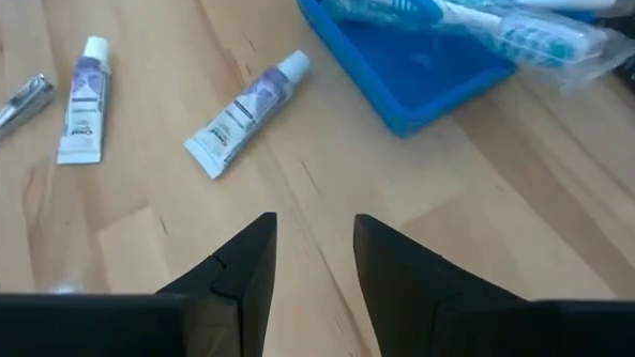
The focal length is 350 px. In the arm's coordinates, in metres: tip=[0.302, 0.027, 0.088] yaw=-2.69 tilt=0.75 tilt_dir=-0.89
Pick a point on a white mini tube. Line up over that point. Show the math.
White mini tube: pixel (214, 144)
Going straight down, the gripper lands at: (343, 259)
Error right in the image ≈ -0.081 m
Error up in the image ≈ 0.075 m
Image right, in the arm's axes = (cos(yaw), sin(yaw)) = (cos(-2.69), sin(-2.69)) = (-0.900, -0.436)
Image up, in the arm's axes = (-sin(yaw), cos(yaw)) = (0.436, -0.900)
Move = error right * image right + error up * image up = -0.081 * (-0.900, -0.436) + 0.075 * (0.436, -0.900) = (0.106, -0.032) m
New position = tip + move = (0.302, 0.027) + (0.106, -0.032) = (0.408, -0.005) m
Distance to move = sqrt(0.106^2 + (-0.032)^2) = 0.111 m
Lined up already (within 0.02 m)? 0.111 >= 0.02, so no
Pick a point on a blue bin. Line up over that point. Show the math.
Blue bin: pixel (417, 72)
Going straight down, the gripper lands at: (343, 259)
Error right in the image ≈ 0.055 m
Error up in the image ≈ 0.119 m
Image right, in the arm's axes = (cos(yaw), sin(yaw)) = (cos(-2.69), sin(-2.69)) = (-0.900, -0.436)
Image up, in the arm's axes = (-sin(yaw), cos(yaw)) = (0.436, -0.900)
Move = error right * image right + error up * image up = 0.055 * (-0.900, -0.436) + 0.119 * (0.436, -0.900) = (0.002, -0.131) m
New position = tip + move = (0.302, 0.027) + (0.002, -0.131) = (0.304, -0.104) m
Distance to move = sqrt(0.002^2 + (-0.131)^2) = 0.131 m
Lined up already (within 0.02 m)? 0.131 >= 0.02, so no
